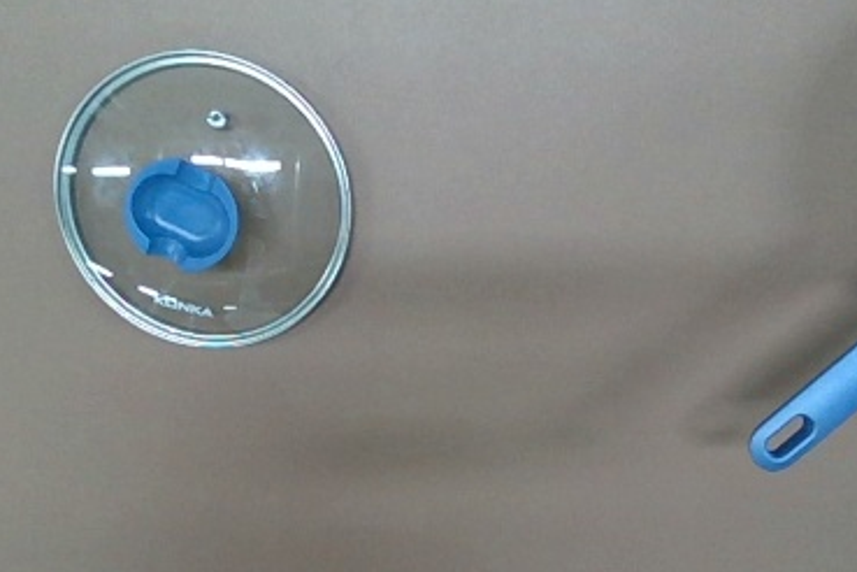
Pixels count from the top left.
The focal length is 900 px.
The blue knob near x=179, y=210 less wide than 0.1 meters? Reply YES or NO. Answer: YES
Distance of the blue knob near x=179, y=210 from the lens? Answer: ~47.4 centimeters
